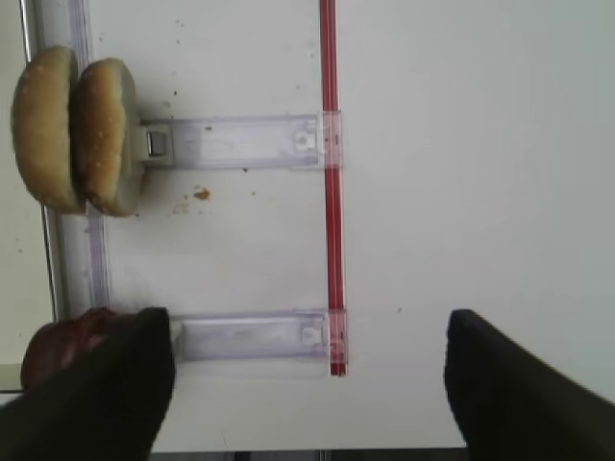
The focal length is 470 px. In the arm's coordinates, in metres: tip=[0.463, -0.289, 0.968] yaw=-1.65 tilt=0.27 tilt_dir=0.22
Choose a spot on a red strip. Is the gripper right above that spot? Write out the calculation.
Red strip: pixel (332, 221)
Spot straight below the gripper: (331, 229)
Error right in the image ≈ 0.000 m
Error up in the image ≈ 0.006 m
Image right, in the arm's axes = (cos(yaw), sin(yaw)) = (cos(-1.65), sin(-1.65)) = (-0.079, -0.997)
Image up, in the arm's axes = (-sin(yaw), cos(yaw)) = (0.997, -0.079)
Move = error right × image right + error up × image up = 0.000 × (-0.079, -0.997) + 0.006 × (0.997, -0.079) = (0.006, 0.000) m
New position = tip + move = (0.463, -0.289) + (0.006, 0.000) = (0.469, -0.289) m
Length of the move = √(0.006² + 0.000²) = 0.006 m
Lined up (within 0.02 m)? 0.006 < 0.02, so yes
